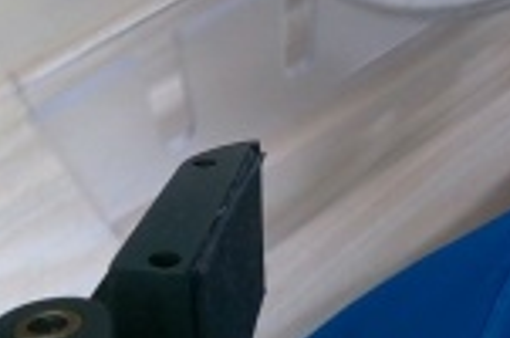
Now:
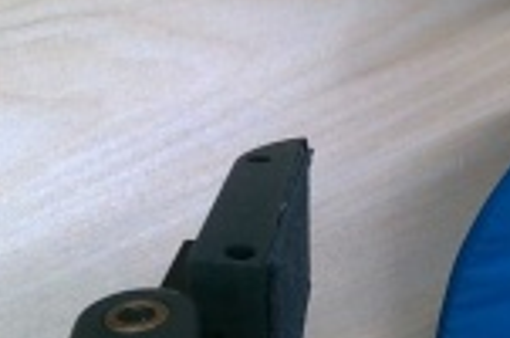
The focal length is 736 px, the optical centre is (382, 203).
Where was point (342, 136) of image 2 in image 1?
out of view
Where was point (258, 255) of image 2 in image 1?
on the gripper
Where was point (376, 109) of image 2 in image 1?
out of view
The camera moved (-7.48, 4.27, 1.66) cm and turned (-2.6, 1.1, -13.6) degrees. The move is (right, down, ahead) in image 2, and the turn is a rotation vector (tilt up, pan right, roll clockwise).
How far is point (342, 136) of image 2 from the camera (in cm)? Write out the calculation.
In image 1: out of view, so can't triangulate
Depth ≈ 17.8 cm
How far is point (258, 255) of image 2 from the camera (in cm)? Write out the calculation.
In image 1: it moves with the camera, so can't triangulate
Depth ≈ 8.0 cm
